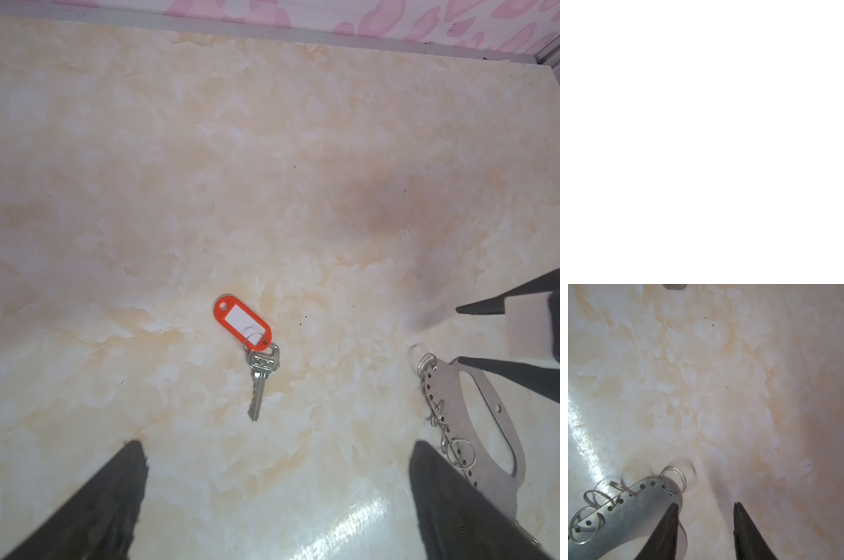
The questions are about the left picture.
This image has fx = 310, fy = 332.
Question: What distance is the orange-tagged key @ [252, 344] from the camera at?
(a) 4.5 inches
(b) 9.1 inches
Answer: b

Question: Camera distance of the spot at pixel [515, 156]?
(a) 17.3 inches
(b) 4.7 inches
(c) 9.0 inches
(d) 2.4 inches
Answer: a

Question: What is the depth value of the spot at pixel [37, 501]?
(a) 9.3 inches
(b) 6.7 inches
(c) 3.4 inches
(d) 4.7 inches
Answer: b

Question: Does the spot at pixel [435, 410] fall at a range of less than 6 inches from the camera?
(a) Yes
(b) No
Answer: b

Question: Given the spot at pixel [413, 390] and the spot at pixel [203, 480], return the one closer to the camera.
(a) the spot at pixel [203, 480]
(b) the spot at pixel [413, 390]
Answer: a

